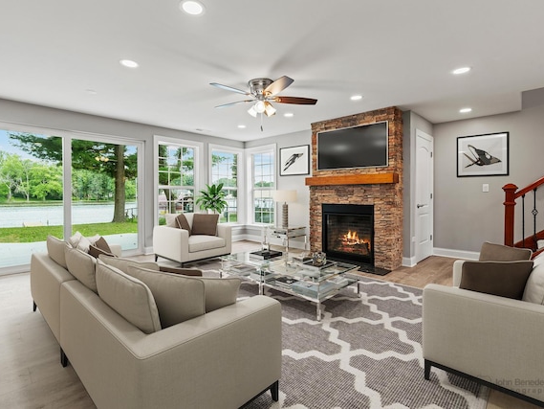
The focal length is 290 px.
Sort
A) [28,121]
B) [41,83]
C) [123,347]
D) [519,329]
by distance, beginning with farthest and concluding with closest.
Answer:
[28,121], [41,83], [519,329], [123,347]

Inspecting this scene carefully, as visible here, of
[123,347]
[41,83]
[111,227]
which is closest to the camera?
[123,347]

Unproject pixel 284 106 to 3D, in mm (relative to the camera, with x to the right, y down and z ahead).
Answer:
(188, -1510, 4464)

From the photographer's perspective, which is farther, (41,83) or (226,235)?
(226,235)

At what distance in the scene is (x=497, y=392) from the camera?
175 centimetres

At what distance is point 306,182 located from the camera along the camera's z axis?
544 centimetres

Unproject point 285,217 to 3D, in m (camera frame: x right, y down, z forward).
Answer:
(0.28, 0.28, 6.10)

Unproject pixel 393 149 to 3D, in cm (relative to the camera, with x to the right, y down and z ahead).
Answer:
(187, -84, 450)

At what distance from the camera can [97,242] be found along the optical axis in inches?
103

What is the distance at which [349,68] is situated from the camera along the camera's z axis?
122 inches

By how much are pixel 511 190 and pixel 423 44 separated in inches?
98.2

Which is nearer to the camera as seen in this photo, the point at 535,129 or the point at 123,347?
the point at 123,347

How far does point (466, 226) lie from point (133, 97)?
581cm

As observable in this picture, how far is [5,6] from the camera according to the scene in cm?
200

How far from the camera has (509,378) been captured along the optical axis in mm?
1529

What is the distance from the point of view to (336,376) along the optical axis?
1.86 m

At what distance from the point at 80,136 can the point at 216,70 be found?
3.08 meters

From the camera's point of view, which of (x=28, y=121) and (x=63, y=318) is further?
(x=28, y=121)

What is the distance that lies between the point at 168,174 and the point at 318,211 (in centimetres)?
315

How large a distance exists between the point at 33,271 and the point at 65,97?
8.33 ft

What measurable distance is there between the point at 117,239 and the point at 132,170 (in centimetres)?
131

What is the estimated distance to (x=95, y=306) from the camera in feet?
4.80

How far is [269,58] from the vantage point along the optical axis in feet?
9.31
